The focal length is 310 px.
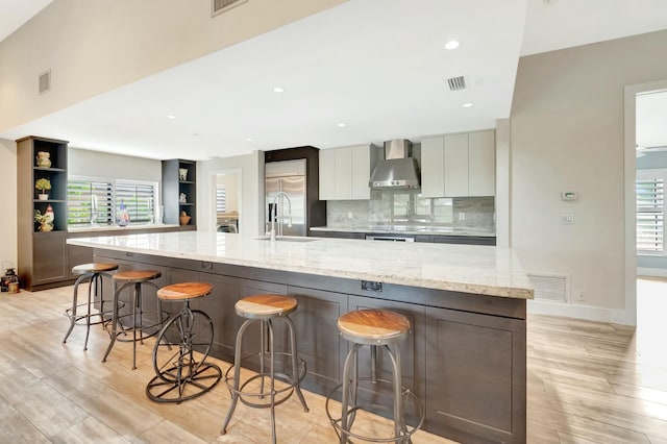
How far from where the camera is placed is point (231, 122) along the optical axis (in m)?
3.88

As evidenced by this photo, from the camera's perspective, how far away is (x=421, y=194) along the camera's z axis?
483 cm

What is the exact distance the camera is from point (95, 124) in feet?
13.1

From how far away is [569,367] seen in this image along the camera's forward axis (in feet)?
7.77

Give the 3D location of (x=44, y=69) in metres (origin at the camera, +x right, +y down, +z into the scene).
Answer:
(-3.58, -1.89, 3.80)

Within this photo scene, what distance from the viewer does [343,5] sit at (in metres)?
1.70

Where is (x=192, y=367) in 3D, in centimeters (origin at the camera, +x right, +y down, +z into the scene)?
(-101, 104, 219)

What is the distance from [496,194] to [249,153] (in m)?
4.40

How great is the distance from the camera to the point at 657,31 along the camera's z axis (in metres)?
3.18

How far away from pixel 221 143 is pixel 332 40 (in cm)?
359

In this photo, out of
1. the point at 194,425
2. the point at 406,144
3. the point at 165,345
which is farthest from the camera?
the point at 406,144

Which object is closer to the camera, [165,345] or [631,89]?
[165,345]

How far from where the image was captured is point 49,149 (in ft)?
16.3

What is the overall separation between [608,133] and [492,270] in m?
3.09

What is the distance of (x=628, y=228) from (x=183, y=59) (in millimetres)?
4595

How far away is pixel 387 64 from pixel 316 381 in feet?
7.60

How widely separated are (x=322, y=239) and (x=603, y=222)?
10.2 feet

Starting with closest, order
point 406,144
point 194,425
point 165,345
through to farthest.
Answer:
point 194,425 < point 165,345 < point 406,144

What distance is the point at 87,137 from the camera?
463 centimetres

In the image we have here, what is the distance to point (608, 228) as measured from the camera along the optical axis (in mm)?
3375

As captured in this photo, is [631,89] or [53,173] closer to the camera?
[631,89]

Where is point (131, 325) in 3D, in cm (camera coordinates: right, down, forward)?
(-205, 105, 312)

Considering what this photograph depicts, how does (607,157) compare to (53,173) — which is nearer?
(607,157)
